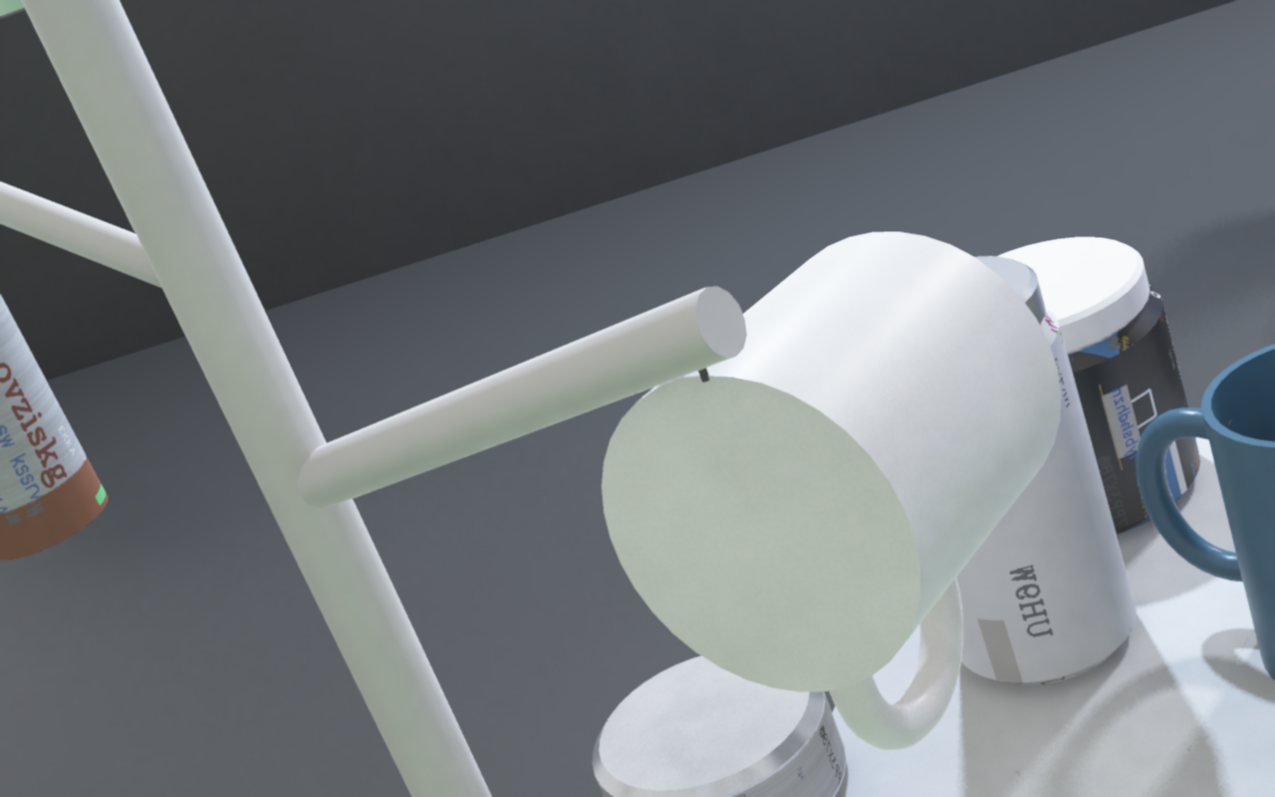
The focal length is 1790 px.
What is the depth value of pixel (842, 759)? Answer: 0.619 m
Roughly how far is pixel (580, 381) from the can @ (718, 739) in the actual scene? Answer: 0.288 m
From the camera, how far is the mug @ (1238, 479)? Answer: 0.552 m
